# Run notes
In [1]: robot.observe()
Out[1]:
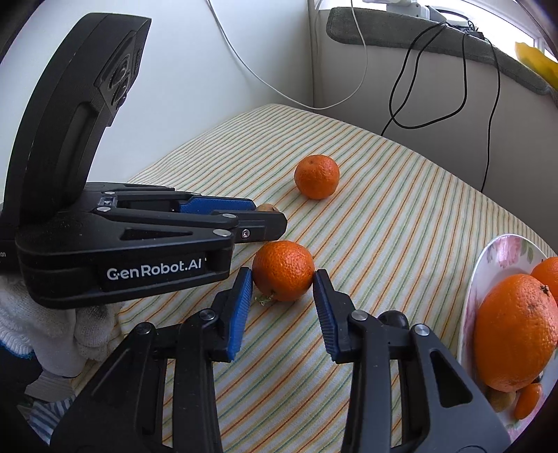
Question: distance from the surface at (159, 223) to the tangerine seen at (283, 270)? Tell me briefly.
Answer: I'd say 6.4 cm.

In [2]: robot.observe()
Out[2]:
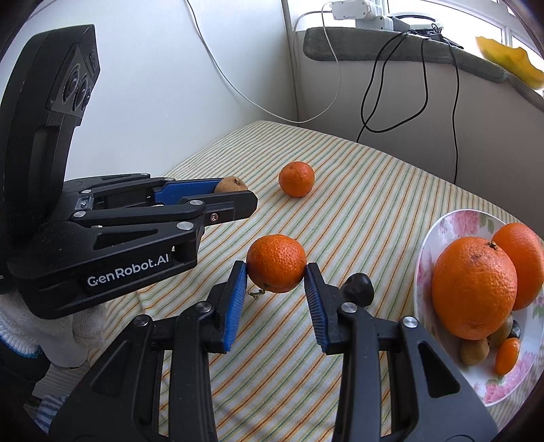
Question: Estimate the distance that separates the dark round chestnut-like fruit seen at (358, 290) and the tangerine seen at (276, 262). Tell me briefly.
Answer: I get 6.3 cm.

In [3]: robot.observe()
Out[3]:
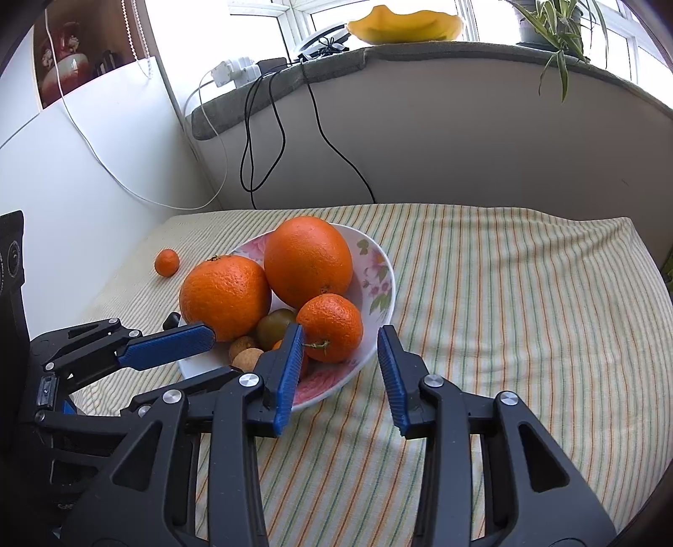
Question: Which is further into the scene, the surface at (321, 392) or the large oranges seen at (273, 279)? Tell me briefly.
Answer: Farther: the large oranges seen at (273, 279)

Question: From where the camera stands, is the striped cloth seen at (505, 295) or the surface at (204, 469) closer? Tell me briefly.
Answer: I'd say the surface at (204, 469).

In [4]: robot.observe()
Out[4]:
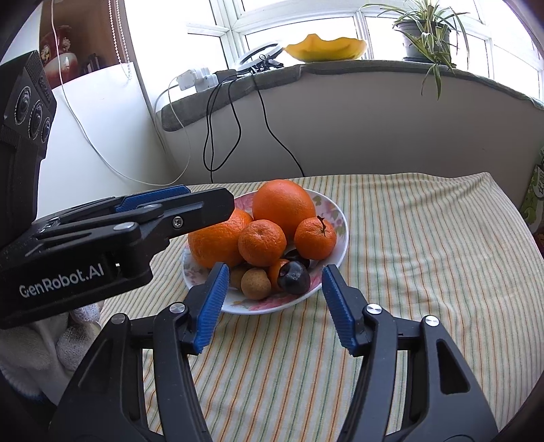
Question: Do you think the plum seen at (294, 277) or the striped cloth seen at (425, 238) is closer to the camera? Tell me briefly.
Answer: It's the plum.

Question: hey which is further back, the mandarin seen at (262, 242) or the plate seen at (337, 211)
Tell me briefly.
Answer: The plate is the farther one.

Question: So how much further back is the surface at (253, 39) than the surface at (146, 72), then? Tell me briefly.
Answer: It's 44.6 cm farther away.

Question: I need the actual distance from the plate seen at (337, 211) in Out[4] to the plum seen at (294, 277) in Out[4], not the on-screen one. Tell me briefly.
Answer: My estimate is 10.0 cm.

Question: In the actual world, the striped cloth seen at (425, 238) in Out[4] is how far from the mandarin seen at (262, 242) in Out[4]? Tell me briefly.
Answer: 18.0 cm or so.

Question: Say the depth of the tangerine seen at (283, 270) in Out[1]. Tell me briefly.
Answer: 10.9 cm or so.

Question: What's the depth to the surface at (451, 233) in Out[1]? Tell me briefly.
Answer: Estimated at 14.2 cm.

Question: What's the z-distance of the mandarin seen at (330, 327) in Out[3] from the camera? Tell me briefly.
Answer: About 12.5 cm from the camera.

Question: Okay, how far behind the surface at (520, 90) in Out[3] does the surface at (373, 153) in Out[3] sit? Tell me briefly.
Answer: Roughly 16.4 cm farther from the camera.

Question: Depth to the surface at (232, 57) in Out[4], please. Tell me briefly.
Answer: It's about 92.8 cm away.

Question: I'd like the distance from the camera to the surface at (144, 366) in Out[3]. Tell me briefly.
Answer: Approximately 10.3 cm.

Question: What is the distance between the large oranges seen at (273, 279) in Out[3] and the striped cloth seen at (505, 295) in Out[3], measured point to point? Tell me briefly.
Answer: They're about 17.1 cm apart.

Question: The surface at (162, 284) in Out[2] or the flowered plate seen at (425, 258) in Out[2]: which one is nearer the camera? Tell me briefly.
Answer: the flowered plate seen at (425, 258) in Out[2]

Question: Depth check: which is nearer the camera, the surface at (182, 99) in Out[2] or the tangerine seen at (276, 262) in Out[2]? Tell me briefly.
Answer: Pretty sure it's the tangerine seen at (276, 262) in Out[2].

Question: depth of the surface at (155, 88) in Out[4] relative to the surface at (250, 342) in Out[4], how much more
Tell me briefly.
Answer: Depth difference is 34.2 cm.

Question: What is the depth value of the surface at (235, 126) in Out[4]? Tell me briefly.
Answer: Approximately 45.6 cm.

